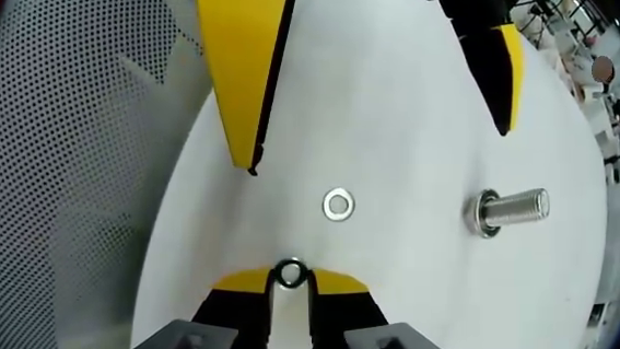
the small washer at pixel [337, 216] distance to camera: 5.2 in
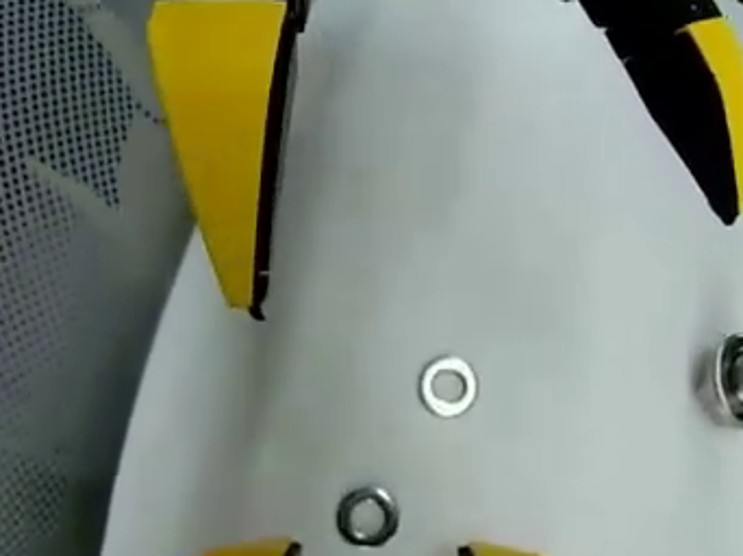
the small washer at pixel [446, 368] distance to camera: 5.9 in
